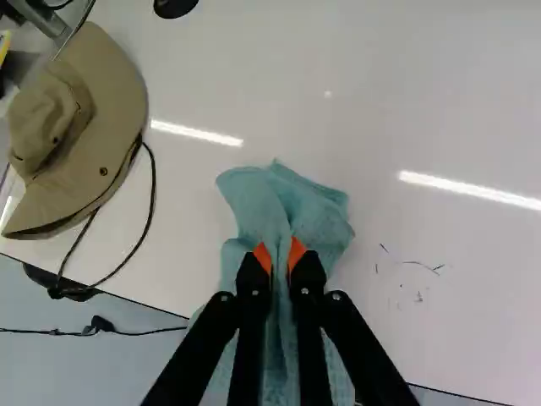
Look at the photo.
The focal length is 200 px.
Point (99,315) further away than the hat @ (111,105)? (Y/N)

Y

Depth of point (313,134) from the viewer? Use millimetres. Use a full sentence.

Point (313,134) has a depth from the camera of 283 mm.

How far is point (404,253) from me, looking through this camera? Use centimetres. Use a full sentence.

Along the camera's viewing axis, point (404,253) is 24.5 cm out.

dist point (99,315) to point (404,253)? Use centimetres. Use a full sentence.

The straight-line distance between point (99,315) and point (404,253) is 149.2 cm.

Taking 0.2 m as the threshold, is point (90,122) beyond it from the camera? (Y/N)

Y

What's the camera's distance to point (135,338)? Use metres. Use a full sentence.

The distance from the camera to point (135,338) is 1.039 m.

